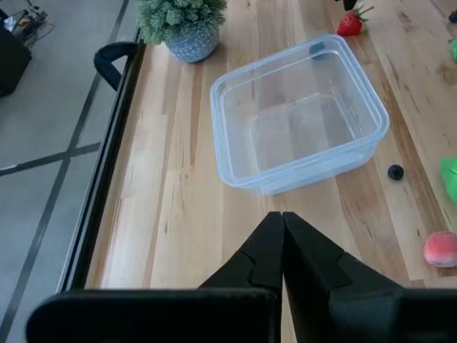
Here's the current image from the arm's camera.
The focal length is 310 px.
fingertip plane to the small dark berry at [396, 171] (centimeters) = 19
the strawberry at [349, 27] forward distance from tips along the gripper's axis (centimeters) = 38
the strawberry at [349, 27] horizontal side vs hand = right
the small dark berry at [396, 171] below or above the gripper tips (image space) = above
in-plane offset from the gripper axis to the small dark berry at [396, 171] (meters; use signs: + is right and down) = (0.13, 0.05)
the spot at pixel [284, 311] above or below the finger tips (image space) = below
